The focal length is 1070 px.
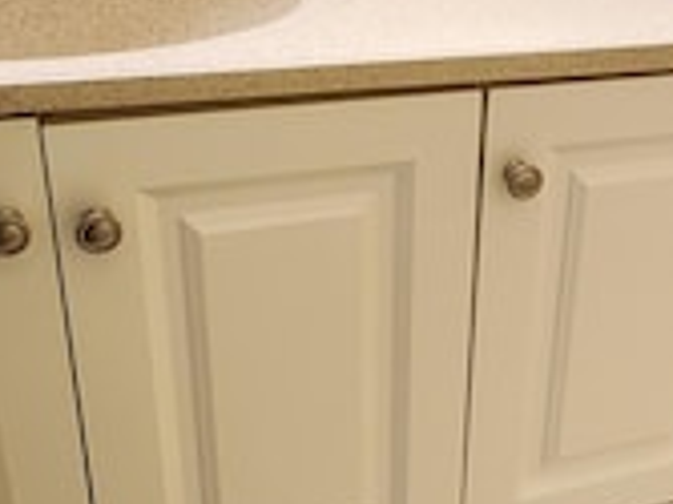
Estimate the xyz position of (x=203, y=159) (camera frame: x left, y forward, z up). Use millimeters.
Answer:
(86, 786, 67)

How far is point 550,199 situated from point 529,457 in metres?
0.27

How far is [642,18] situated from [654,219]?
176 mm

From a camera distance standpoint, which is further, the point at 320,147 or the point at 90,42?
the point at 90,42

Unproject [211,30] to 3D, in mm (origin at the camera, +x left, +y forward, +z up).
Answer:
(106, 1019, 207)

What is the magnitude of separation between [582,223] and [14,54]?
0.54 metres

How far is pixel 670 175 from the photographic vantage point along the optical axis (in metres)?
0.89

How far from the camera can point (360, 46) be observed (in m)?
0.80

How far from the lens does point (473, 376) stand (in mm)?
936

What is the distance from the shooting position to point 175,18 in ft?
3.39

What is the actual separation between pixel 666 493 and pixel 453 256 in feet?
1.30

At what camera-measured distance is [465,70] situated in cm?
79

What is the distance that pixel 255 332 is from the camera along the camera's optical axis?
0.87 m

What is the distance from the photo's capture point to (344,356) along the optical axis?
899 mm

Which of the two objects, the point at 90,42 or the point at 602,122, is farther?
the point at 90,42

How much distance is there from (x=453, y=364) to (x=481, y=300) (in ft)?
0.21

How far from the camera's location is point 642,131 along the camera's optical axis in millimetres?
856

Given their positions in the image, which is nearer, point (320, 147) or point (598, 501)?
point (320, 147)

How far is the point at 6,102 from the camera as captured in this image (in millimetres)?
742

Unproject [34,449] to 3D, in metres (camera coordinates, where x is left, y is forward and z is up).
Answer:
(0.22, 0.88, -0.15)

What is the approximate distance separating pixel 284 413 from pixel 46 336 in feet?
0.64
